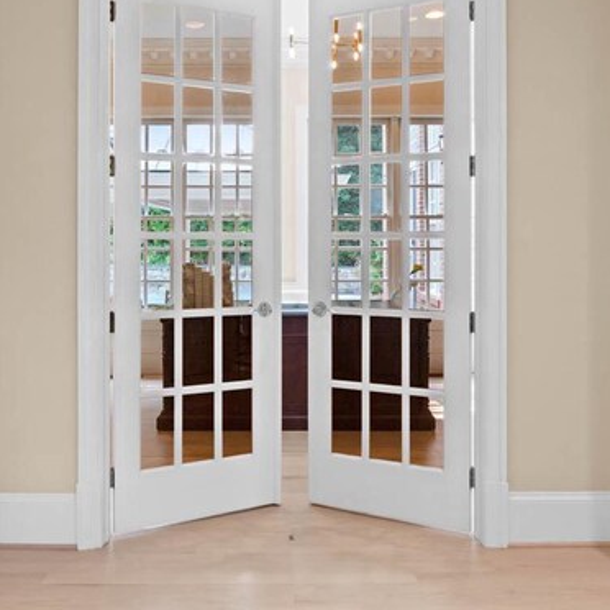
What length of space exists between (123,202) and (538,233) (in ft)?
5.34

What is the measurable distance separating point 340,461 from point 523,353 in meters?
0.95

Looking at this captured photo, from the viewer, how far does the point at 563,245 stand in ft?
11.2

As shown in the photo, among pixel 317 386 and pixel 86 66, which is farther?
pixel 317 386

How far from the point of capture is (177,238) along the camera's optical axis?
11.8ft

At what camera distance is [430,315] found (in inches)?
141

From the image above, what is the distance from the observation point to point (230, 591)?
303 centimetres

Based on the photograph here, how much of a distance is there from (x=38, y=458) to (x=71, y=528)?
300 millimetres

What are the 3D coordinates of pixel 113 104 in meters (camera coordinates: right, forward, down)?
(-0.75, 3.39, -0.79)

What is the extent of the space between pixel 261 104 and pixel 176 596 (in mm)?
2007

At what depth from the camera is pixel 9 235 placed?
3.35m

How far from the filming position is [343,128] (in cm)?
372

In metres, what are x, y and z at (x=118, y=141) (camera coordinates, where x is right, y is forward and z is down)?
(-0.73, 3.41, -0.64)

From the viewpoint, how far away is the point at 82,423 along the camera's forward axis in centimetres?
340

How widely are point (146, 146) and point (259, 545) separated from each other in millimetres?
1639

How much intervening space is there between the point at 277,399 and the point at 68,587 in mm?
1231

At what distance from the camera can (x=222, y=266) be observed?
3.74 m

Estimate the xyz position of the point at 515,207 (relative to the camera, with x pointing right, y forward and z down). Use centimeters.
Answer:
(81, 339, -38)

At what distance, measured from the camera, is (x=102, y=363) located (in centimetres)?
341
